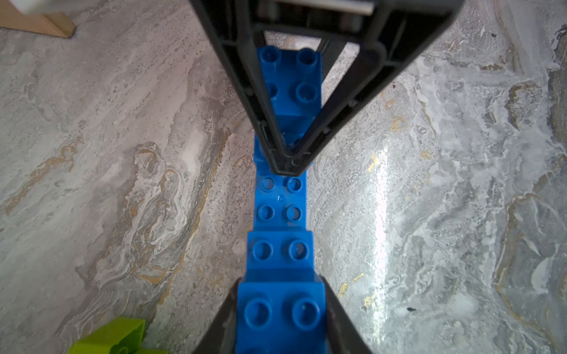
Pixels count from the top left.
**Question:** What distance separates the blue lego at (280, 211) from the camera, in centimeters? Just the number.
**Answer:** 11.4

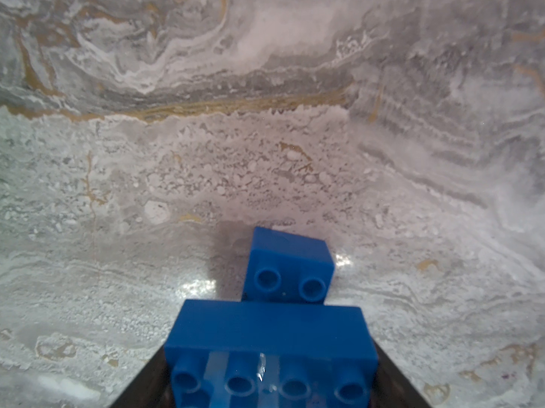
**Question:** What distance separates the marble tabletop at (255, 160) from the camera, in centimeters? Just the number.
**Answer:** 10.1

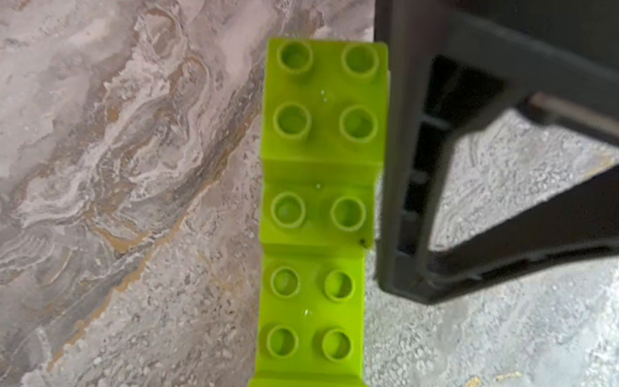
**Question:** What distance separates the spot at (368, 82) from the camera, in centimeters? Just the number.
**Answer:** 13.8

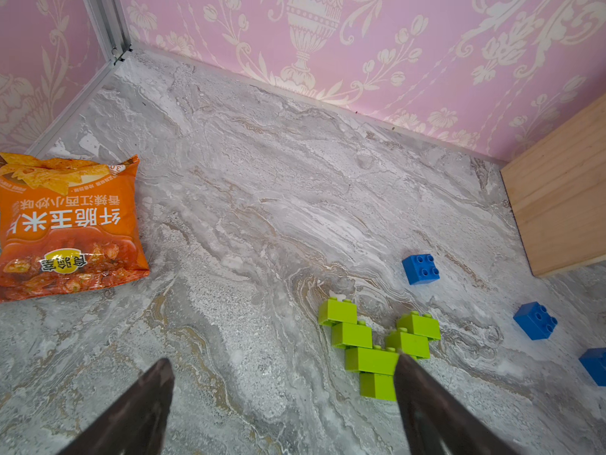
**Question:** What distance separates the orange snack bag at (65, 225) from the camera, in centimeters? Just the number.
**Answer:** 21.6

